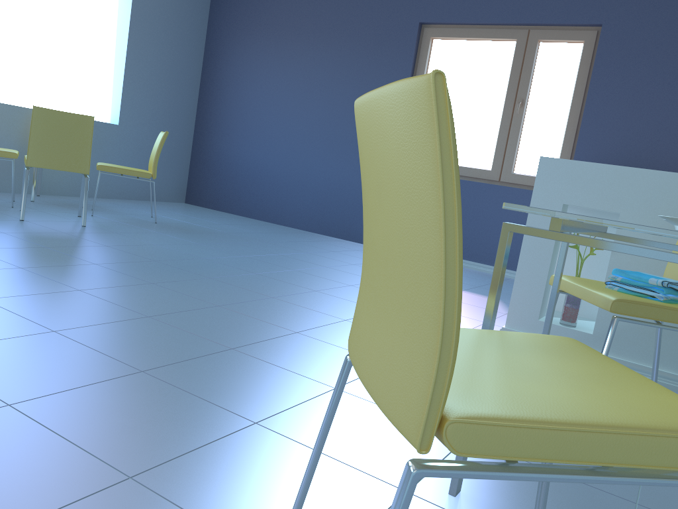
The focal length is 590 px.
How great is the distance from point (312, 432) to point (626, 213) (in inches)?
62.9

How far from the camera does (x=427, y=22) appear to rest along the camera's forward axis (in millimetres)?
5013

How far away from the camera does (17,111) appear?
478cm

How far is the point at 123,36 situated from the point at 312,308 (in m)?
4.21

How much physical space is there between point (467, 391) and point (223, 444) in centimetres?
72

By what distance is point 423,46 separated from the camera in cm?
507

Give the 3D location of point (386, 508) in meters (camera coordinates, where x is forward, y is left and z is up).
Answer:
(1.09, -0.09, -0.47)

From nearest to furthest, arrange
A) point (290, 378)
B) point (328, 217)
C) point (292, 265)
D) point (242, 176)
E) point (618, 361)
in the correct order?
1. point (290, 378)
2. point (618, 361)
3. point (292, 265)
4. point (328, 217)
5. point (242, 176)

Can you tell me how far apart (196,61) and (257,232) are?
7.90 ft

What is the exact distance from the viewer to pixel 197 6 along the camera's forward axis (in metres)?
6.12

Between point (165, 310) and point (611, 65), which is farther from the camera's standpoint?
point (611, 65)

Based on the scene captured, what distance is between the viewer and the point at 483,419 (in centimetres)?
60

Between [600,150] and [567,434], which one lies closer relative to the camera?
[567,434]

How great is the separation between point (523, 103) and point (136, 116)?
3624mm

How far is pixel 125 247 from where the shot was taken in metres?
3.28

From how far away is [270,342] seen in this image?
1.98m

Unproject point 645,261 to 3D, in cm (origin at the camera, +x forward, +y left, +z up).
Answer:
(225, -117, -3)

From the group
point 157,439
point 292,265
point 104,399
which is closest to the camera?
point 157,439

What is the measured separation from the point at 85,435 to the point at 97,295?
3.71 ft

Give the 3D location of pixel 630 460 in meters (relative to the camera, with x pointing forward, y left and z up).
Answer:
(0.63, -0.31, -0.22)

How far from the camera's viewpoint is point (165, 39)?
5865 mm

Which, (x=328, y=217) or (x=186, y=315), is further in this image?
(x=328, y=217)

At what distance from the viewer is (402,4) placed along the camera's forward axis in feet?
16.8
